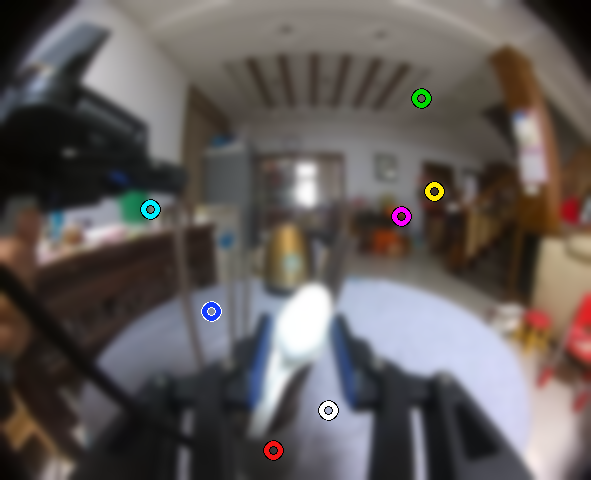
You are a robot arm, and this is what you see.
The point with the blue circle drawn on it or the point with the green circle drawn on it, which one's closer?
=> The point with the blue circle drawn on it
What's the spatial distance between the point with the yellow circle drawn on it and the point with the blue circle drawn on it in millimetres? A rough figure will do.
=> Approx. 5234 mm
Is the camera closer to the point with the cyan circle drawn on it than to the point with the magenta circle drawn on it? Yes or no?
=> Yes
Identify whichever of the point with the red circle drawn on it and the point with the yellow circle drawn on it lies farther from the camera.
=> The point with the yellow circle drawn on it
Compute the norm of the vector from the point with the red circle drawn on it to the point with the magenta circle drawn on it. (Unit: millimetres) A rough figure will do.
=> Approx. 4153 mm
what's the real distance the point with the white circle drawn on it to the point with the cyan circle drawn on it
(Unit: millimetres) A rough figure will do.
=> Approx. 2101 mm
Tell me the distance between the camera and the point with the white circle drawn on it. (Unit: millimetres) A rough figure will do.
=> Approx. 234 mm
